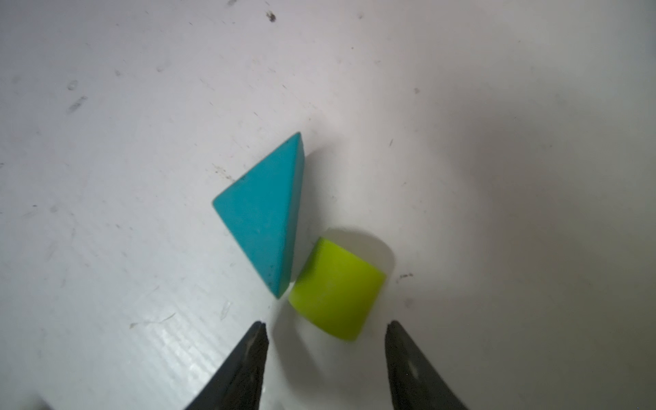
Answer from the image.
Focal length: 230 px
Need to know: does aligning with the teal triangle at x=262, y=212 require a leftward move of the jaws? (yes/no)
Yes

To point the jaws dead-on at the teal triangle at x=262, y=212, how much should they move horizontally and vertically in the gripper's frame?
2.3 centimeters left; 4.8 centimeters up

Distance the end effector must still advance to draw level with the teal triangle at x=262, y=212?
1.0 centimeters

